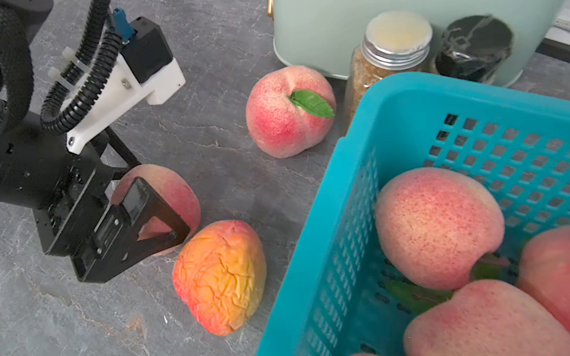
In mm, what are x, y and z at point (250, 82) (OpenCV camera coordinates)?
(-43, -104, 387)

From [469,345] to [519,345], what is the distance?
21 mm

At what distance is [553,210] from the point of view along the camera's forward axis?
0.270m

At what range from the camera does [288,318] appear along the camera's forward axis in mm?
178

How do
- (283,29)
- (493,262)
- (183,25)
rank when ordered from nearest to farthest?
(493,262) → (283,29) → (183,25)

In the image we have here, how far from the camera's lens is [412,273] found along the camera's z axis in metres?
0.246

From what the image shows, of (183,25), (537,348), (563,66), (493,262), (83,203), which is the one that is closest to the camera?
(83,203)

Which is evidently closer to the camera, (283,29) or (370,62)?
(370,62)

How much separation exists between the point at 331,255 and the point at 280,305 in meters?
0.040

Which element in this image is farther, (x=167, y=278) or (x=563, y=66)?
(x=563, y=66)

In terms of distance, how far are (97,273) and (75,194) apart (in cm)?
4.8

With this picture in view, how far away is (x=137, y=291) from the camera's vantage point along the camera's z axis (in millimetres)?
283

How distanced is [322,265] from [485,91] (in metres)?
0.143

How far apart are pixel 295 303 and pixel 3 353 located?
0.275 m

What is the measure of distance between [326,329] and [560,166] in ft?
0.573

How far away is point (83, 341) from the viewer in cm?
26.4

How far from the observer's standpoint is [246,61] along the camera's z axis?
40.2cm

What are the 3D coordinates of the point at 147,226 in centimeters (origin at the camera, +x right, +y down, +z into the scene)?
(-9.9, 3.3, 22.8)

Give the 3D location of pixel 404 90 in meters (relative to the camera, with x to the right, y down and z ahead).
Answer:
(0.074, -0.055, 0.239)

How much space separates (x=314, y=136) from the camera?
0.301m

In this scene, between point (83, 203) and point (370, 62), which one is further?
point (370, 62)

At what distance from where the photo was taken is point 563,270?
235 millimetres

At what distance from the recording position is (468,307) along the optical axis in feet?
0.709
